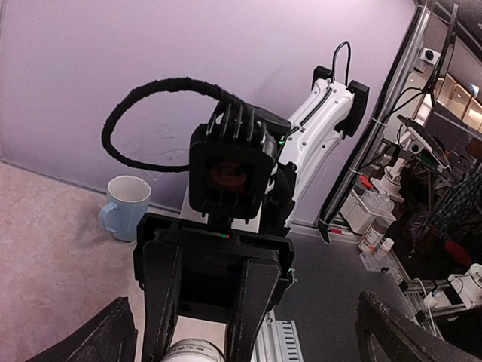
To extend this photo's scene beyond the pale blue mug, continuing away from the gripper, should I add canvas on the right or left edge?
Left.
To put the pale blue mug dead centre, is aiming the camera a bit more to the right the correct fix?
No.
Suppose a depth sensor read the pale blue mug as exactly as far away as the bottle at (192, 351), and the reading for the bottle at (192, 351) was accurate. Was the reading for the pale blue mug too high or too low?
Too low.
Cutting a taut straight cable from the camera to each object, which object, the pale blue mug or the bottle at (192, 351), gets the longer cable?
The pale blue mug.
